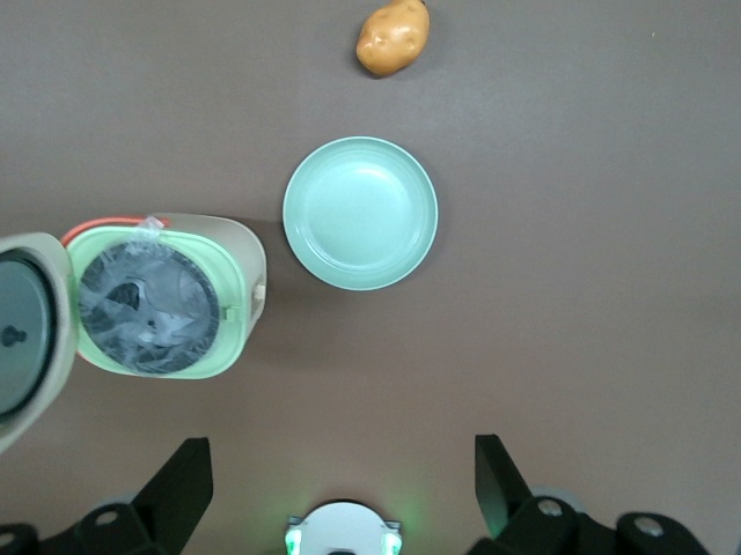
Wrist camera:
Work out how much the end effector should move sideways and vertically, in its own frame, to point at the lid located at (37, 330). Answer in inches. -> 12.0 inches left, 1.1 inches down
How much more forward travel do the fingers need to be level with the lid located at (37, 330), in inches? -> 9.9 inches
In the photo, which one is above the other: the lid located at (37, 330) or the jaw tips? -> the lid located at (37, 330)
